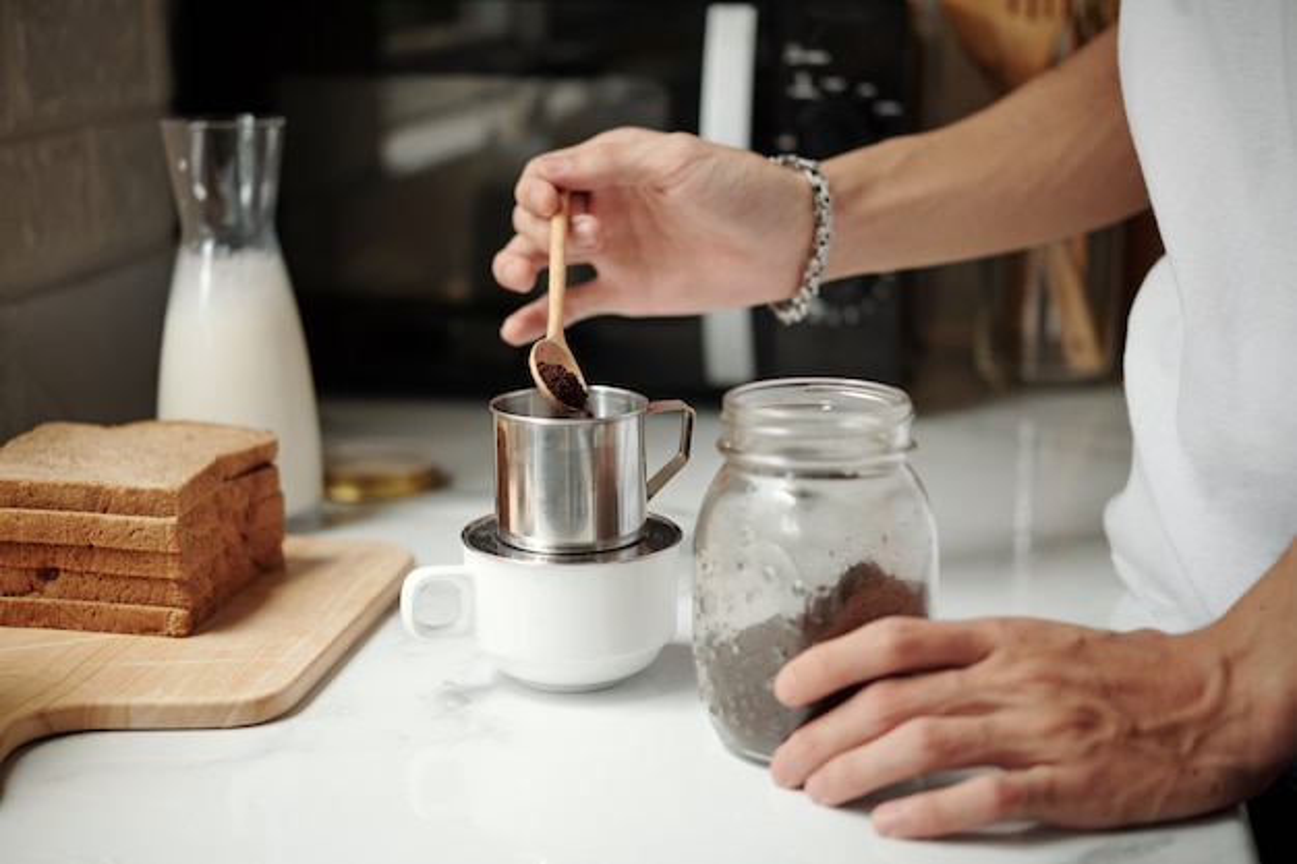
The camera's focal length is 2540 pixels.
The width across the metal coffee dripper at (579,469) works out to 8.2 cm.
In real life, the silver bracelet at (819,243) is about 7.8 cm long.
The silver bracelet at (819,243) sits 121.0 cm from the camera.
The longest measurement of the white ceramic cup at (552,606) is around 10.7 cm.
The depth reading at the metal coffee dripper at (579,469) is 97.8 cm.
